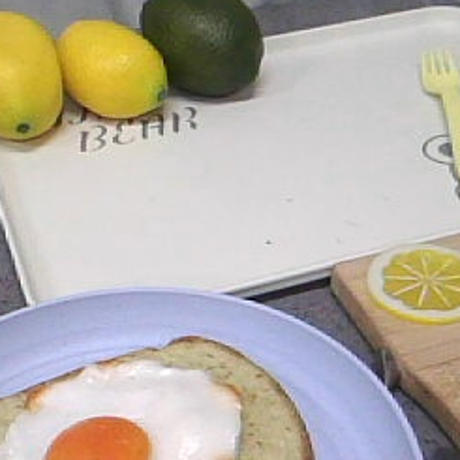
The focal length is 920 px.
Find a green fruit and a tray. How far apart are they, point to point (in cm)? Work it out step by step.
Green fruit: at (207, 34), depth ≈ 58.2 cm
Tray: at (239, 194), depth ≈ 53.4 cm
Offset in the image plane ≈ 11.0 cm
Depth offset = 58.2 - 53.4 = 4.8 cm
Straight-line distance = √(offset in the image plane² + depth offset²) = √(11.0² + 4.8²) = 12.0 cm
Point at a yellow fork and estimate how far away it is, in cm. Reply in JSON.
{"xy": [440, 76], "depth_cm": 61.8}
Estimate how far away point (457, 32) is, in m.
0.677
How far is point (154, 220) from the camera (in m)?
0.519
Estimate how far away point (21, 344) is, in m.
0.414
